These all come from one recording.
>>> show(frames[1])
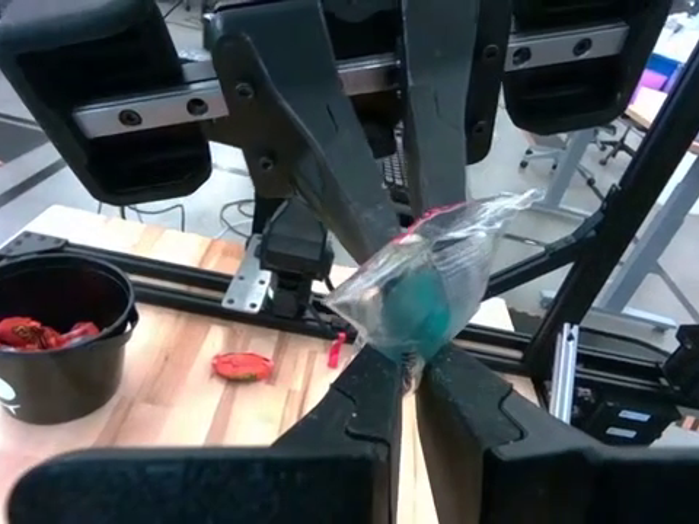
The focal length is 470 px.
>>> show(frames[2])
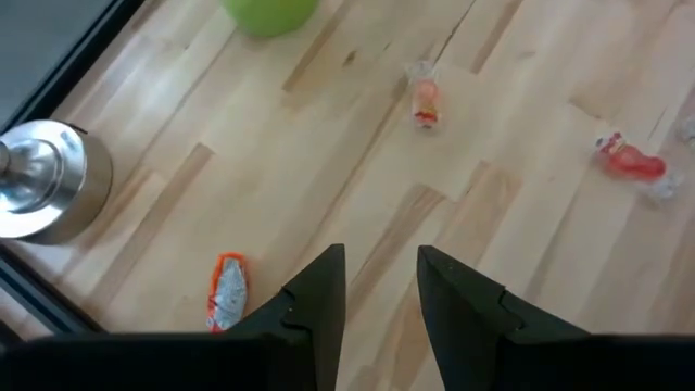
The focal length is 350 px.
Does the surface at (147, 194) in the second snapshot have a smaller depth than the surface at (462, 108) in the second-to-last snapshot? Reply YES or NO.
NO

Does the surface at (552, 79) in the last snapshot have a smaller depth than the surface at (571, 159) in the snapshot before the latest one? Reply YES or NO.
YES

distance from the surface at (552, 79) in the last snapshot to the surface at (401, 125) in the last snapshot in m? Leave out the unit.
0.155

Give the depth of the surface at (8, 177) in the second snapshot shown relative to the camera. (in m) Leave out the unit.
0.323

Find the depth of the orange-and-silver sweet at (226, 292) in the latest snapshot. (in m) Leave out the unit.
0.311

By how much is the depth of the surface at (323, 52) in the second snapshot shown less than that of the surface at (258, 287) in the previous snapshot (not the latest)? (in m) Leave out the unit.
0.280

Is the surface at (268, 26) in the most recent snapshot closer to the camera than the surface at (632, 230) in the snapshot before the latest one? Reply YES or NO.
YES

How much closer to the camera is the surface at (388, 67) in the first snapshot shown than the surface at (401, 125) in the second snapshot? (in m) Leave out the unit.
0.215

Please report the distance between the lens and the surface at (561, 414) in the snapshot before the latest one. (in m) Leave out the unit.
0.585

